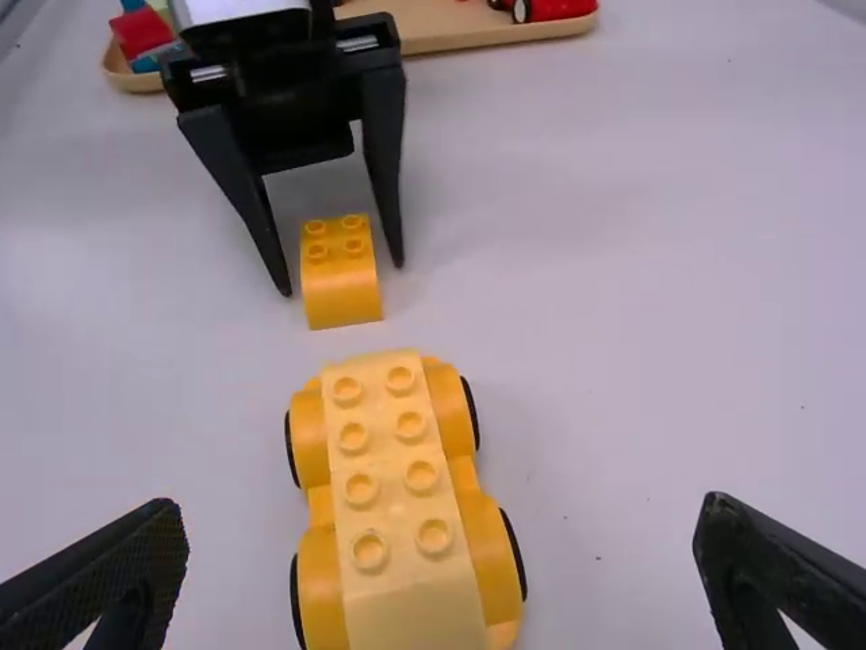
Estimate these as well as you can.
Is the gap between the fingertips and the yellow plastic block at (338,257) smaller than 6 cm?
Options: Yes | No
No
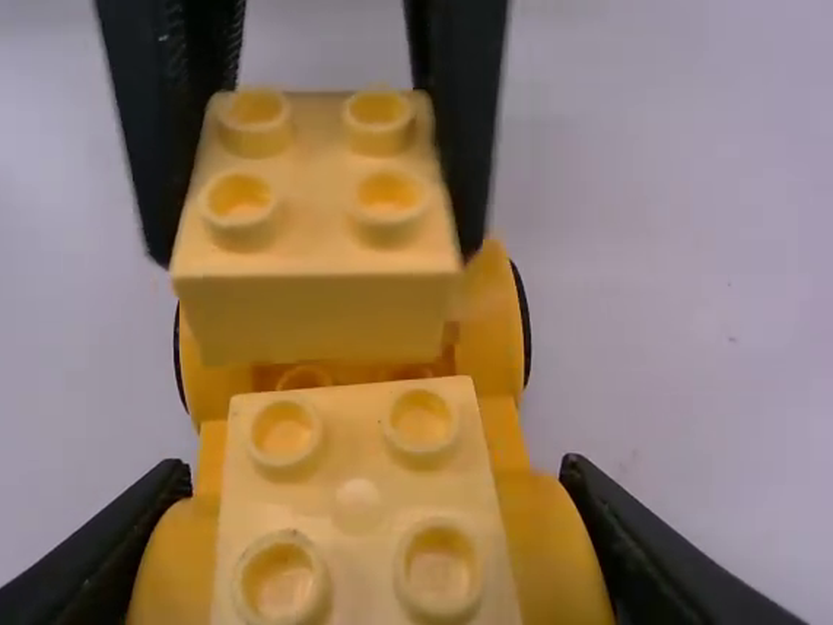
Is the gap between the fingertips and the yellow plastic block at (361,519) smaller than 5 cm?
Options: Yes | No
Yes
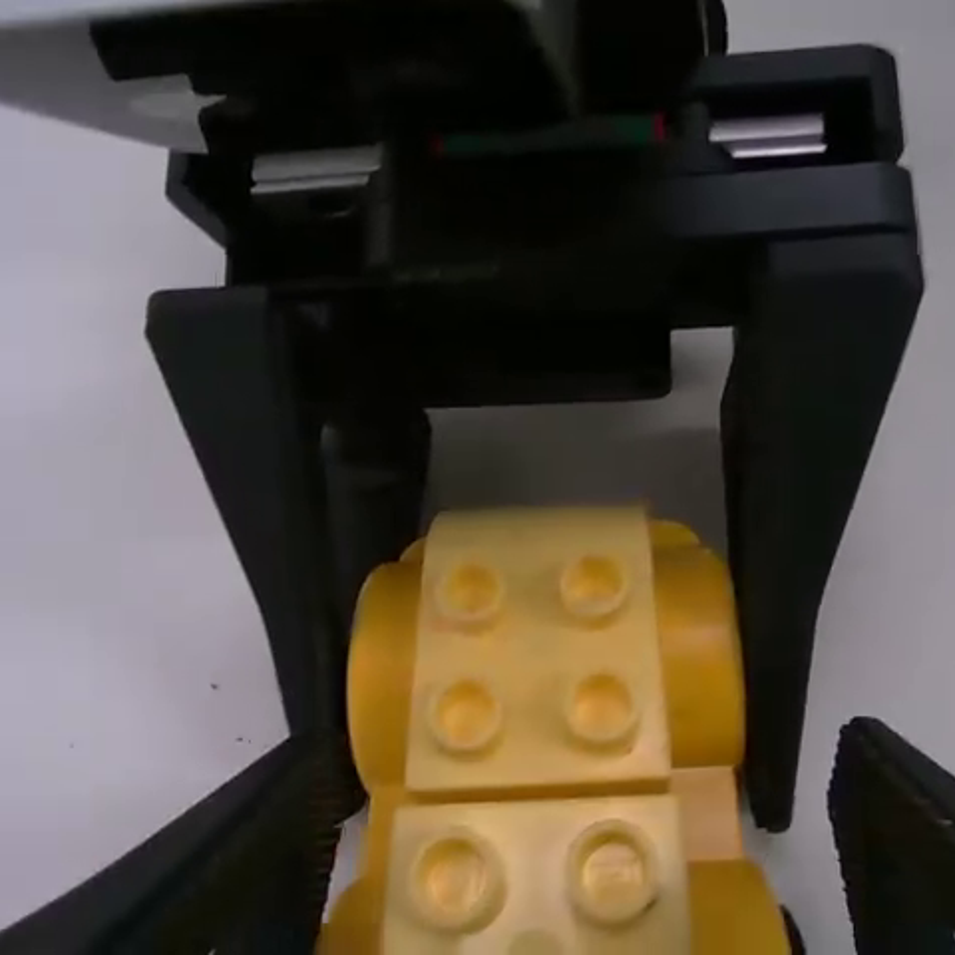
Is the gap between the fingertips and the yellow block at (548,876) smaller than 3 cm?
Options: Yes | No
Yes
